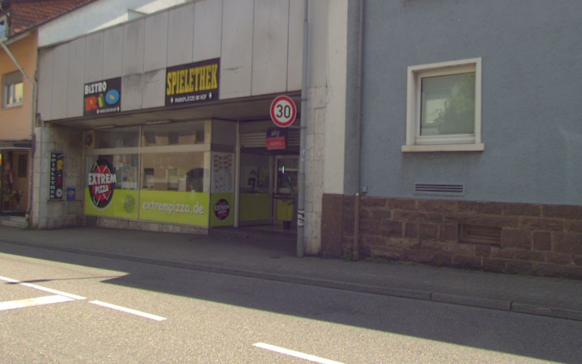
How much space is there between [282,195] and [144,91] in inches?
187

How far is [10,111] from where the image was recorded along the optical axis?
19.9m

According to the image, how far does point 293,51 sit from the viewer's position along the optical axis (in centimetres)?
1116

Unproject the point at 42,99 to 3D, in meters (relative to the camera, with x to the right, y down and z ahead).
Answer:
(-8.56, -2.76, 18.35)

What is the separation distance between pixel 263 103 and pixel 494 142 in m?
5.62

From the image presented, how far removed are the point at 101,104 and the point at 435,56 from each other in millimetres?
10415

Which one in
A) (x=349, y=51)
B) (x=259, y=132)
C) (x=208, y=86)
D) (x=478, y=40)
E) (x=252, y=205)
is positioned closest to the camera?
(x=478, y=40)

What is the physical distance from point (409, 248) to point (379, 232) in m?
0.62

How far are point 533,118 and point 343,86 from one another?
3.47m

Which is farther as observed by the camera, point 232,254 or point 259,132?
point 259,132

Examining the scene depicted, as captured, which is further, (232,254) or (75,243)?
(75,243)

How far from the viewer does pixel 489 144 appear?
28.7 feet

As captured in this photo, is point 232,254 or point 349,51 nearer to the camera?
point 349,51

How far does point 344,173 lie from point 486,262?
300cm

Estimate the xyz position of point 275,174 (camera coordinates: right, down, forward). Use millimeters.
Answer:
(-503, -225, 17053)

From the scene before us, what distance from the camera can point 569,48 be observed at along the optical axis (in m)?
8.06

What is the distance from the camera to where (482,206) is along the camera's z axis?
876 cm

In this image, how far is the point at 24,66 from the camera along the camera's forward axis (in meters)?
19.2

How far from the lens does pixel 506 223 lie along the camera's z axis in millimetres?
8525

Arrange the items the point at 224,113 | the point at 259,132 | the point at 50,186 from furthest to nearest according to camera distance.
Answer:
the point at 50,186, the point at 259,132, the point at 224,113

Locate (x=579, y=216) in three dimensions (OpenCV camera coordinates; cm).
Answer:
(413, 47, 793)

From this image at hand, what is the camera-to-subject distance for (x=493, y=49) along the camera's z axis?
8.73 meters

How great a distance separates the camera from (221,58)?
12656mm
